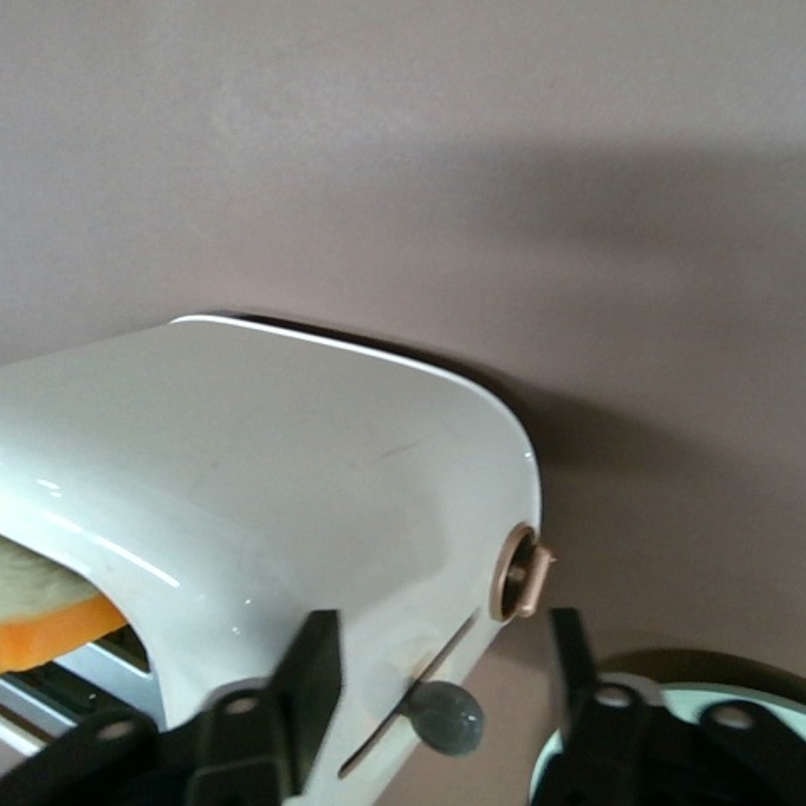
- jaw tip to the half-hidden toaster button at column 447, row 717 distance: 0.05 meters
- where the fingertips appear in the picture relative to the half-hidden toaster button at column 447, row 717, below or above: above
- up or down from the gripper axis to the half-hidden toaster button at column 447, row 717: down
